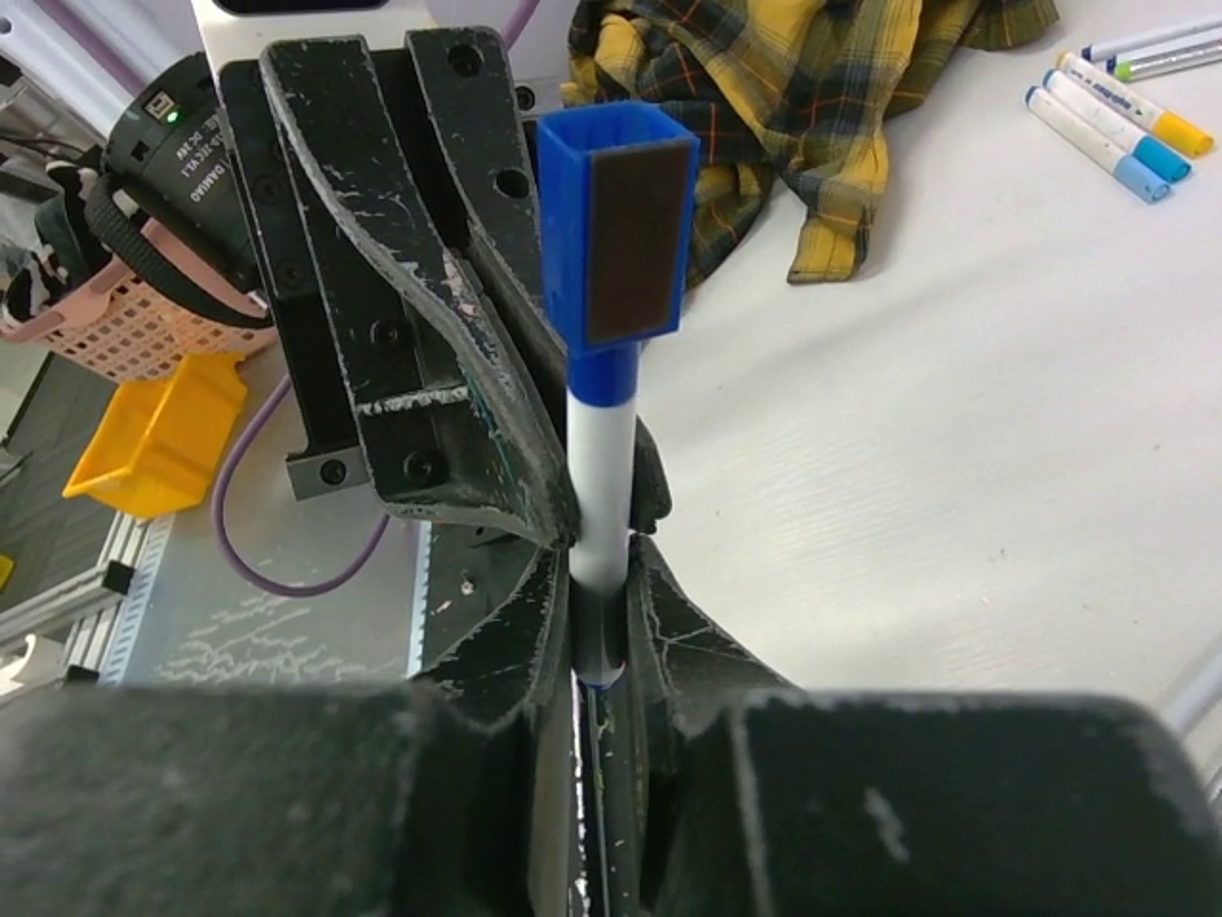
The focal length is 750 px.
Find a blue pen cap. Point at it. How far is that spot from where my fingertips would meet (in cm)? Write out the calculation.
Where the fingertips would meet: at (601, 545), depth ~ 14.9 cm
Blue pen cap: at (617, 161), depth ~ 6.7 cm
Ahead = object depth - fingertip depth = 6.7 - 14.9 = -8.2 cm
Right of the fingertips ~ 0.2 cm
Down from the fingertips ~ -4.4 cm
Total distance = sqrt(ahead**2 + right**2 + down**2) = sqrt((-8.2)**2 + 0.2**2 + (-4.4)**2) = 9.3 cm
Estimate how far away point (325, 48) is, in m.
0.147
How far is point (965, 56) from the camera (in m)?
0.520
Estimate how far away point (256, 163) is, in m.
0.156
